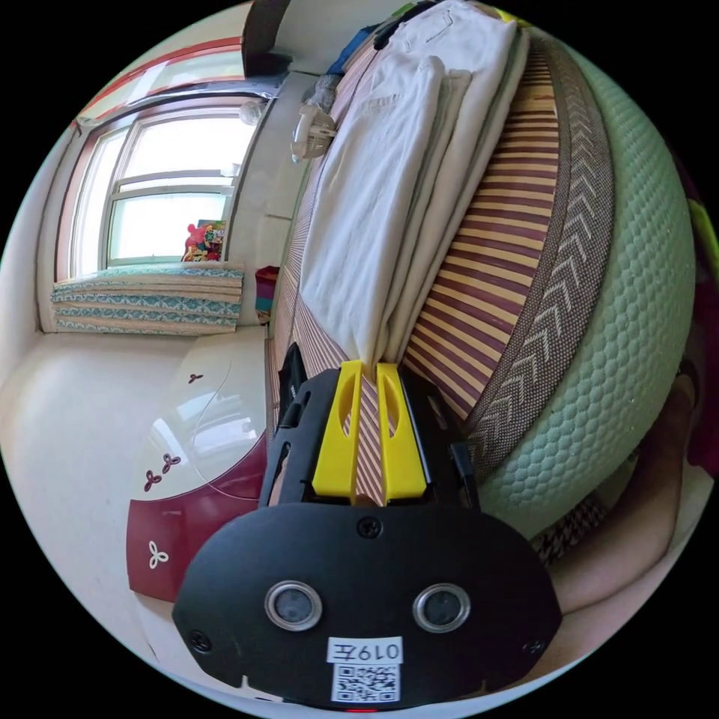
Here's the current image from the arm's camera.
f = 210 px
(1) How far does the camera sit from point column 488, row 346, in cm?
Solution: about 14.8 centimetres
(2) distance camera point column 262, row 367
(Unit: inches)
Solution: about 64.6 inches
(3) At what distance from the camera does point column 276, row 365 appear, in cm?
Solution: about 149.1 centimetres
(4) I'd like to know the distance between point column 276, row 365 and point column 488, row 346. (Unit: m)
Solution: about 1.539 metres
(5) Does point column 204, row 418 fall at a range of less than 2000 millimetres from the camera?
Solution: yes
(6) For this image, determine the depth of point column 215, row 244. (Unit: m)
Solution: about 1.822 metres
